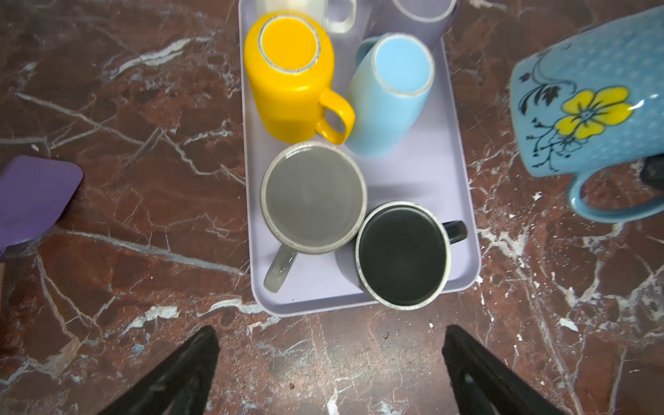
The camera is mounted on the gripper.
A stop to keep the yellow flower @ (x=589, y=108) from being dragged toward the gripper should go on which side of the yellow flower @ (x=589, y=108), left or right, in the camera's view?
Left.
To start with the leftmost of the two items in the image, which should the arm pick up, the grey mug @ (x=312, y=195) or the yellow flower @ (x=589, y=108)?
The grey mug.
